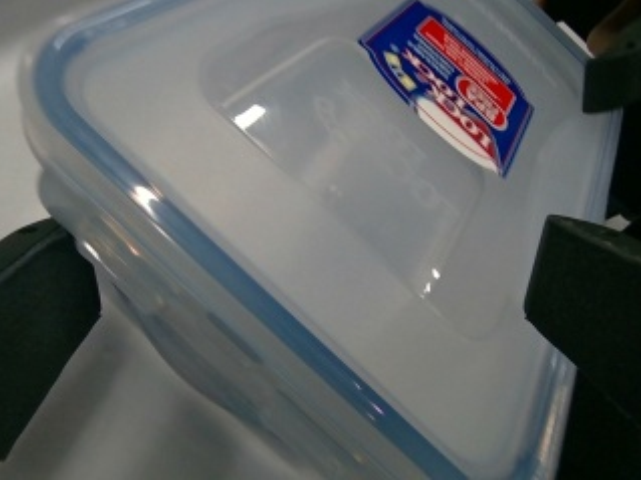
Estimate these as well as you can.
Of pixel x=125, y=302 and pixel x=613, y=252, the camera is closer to pixel x=613, y=252.
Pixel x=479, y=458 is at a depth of 121 millimetres.
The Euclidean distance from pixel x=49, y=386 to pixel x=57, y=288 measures 17 millimetres.
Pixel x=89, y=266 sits 84 millimetres from the camera.
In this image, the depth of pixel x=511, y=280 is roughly 186 millimetres.
